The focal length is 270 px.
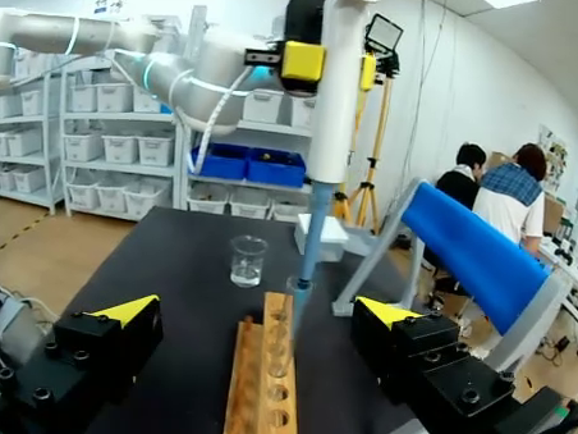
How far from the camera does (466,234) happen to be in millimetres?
259

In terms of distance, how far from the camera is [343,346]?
40.5 centimetres

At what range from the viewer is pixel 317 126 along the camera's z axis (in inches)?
6.30

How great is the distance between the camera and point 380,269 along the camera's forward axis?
0.645 meters

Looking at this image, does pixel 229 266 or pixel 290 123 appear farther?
pixel 290 123

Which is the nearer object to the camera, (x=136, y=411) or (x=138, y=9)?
(x=136, y=411)

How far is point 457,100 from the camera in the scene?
2298 mm

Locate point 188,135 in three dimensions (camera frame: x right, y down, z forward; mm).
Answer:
(-708, -585, 1770)

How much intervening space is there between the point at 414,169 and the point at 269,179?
5.288 feet

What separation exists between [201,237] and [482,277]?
0.603 meters

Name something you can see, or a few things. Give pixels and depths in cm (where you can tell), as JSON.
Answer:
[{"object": "pipette", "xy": [335, 73], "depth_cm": 14.0}, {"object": "beaker", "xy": [247, 261]}, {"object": "rack", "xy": [266, 401], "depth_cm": 21.8}]

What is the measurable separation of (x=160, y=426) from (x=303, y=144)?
237.2cm

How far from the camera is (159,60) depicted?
1.451 ft

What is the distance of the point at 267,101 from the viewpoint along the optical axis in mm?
1734

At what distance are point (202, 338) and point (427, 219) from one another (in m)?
0.371

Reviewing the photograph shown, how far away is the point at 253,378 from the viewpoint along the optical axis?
307 mm

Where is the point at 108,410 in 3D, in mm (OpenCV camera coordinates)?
(-211, 244, 211)

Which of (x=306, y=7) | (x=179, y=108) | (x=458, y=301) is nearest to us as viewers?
(x=306, y=7)
